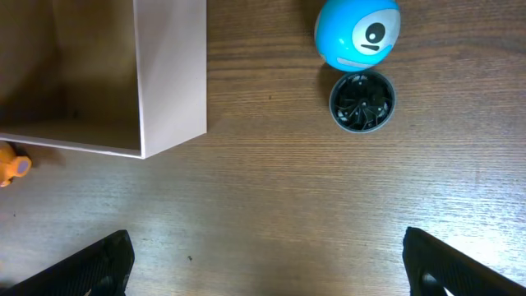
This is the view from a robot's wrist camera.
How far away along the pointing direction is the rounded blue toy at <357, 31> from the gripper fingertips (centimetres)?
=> 12.1 centimetres
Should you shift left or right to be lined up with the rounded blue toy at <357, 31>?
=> Right
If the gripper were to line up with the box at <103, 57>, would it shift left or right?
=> Left
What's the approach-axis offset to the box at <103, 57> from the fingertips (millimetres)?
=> 236 millimetres
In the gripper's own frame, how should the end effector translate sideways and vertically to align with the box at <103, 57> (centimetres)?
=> Left by 17.7 centimetres; up by 3.9 centimetres
